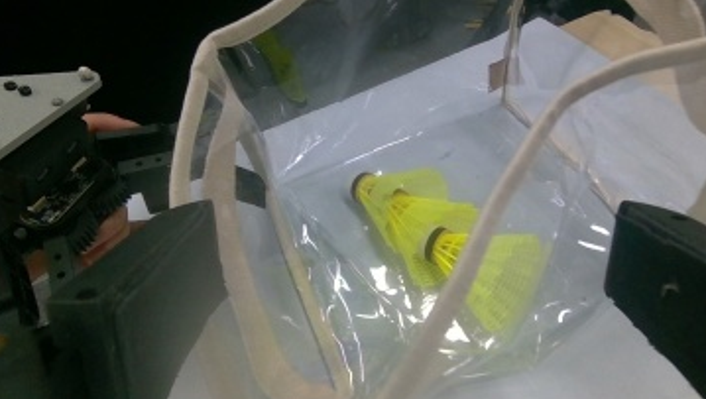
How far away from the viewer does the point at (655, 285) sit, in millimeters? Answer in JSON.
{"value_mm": 78}
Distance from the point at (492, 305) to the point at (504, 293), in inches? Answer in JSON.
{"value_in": 0.4}
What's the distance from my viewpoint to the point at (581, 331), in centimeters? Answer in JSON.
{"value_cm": 26.8}
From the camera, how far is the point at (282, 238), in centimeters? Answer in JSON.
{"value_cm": 34.0}
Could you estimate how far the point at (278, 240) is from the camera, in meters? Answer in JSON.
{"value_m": 0.349}
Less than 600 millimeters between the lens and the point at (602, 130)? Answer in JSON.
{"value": true}
